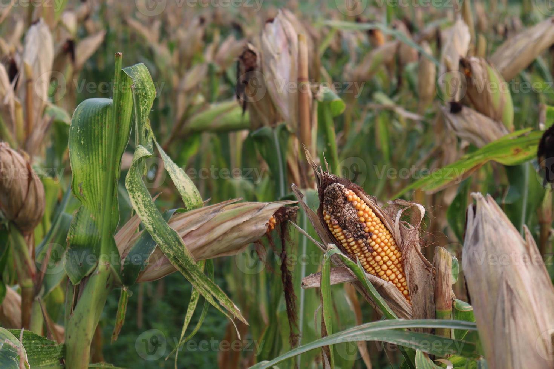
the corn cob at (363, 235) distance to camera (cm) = 86.0
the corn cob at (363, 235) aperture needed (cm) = 5.1
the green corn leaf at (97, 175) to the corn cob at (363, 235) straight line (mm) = 313
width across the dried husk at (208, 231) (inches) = 2.3
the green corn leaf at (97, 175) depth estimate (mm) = 901
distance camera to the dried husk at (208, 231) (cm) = 90.0
